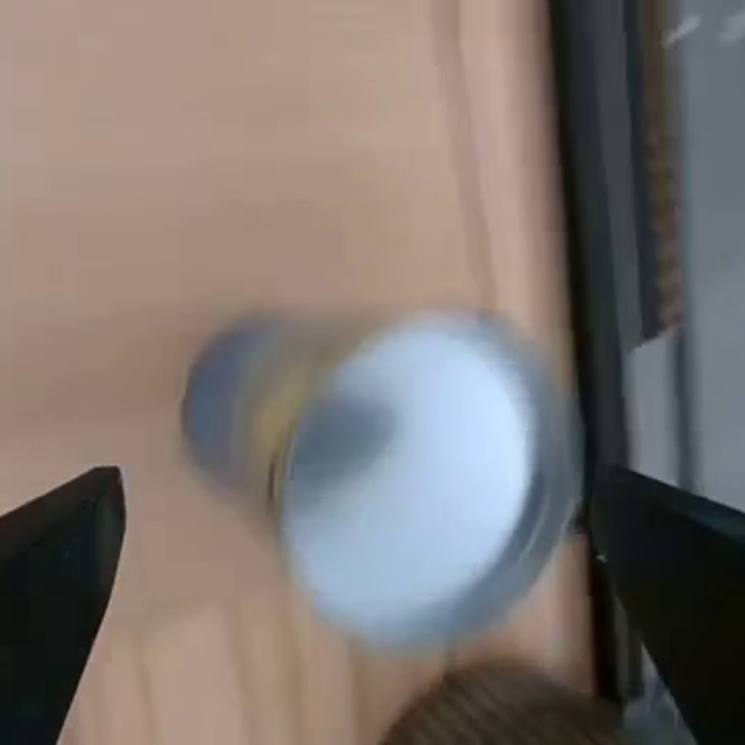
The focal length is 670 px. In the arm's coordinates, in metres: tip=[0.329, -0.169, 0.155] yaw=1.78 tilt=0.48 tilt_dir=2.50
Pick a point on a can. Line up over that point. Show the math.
Can: pixel (385, 431)
Spot straight below the gripper: (293, 457)
Error right in the image ≈ 0.021 m
Error up in the image ≈ 0.005 m
Image right, in the arm's axes = (cos(yaw), sin(yaw)) = (cos(1.78), sin(1.78)) = (-0.208, 0.978)
Image up, in the arm's axes = (-sin(yaw), cos(yaw)) = (-0.978, -0.208)
Move = error right × image right + error up × image up = 0.021 × (-0.208, 0.978) + 0.005 × (-0.978, -0.208) = (-0.009, 0.019) m
New position = tip + move = (0.329, -0.169) + (-0.009, 0.019) = (0.320, -0.150) m
Distance to move = √((-0.009)² + 0.019²) = 0.021 m
Lined up before the move (within 0.02 m)? 0.021 ≥ 0.02, so no
